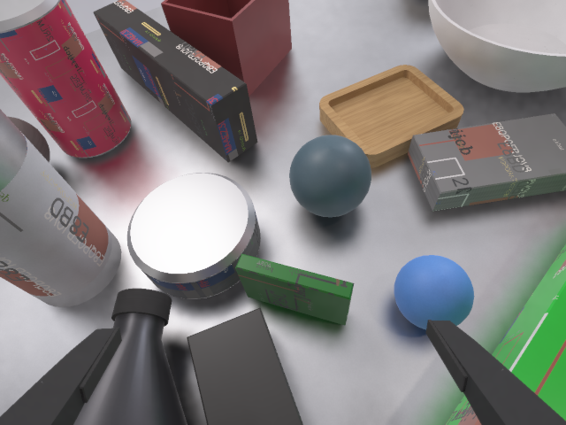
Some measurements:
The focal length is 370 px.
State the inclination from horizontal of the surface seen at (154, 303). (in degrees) 46
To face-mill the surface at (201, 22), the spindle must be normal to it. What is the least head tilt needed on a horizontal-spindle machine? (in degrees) 0
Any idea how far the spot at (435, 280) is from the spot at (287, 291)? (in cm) 8.0
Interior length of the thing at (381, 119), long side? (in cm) 8.5
